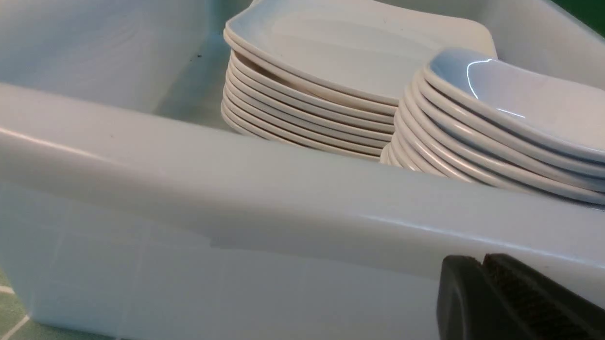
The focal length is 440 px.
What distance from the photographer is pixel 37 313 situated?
21.7 centimetres

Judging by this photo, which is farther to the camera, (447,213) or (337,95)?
(337,95)

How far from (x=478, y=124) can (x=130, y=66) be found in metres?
0.279

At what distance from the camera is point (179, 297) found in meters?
0.181

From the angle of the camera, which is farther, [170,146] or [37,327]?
[37,327]

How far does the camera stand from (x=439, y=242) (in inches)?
4.64

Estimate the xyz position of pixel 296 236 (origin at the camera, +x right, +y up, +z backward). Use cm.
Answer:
(-0.2, -1.9, -12.1)

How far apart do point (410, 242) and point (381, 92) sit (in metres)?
0.269

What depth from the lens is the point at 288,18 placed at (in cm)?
45.2

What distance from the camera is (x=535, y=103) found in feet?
0.879

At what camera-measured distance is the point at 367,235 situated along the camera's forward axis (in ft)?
0.389

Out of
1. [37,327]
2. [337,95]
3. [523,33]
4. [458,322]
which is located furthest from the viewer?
[523,33]

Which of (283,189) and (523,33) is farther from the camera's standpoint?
(523,33)

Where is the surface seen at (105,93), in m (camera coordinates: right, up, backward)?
(-0.142, 0.055, -0.322)

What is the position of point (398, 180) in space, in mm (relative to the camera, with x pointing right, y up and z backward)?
(28, -3, -128)

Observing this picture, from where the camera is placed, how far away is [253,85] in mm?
341

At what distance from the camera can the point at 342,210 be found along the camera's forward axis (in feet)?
0.387

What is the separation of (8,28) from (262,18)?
0.249 metres

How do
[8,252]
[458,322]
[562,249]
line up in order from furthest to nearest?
[8,252]
[562,249]
[458,322]

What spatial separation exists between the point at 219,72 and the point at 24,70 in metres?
0.285

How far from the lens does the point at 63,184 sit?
0.125m

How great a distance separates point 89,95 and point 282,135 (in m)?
0.138

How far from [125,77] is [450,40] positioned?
0.325 metres
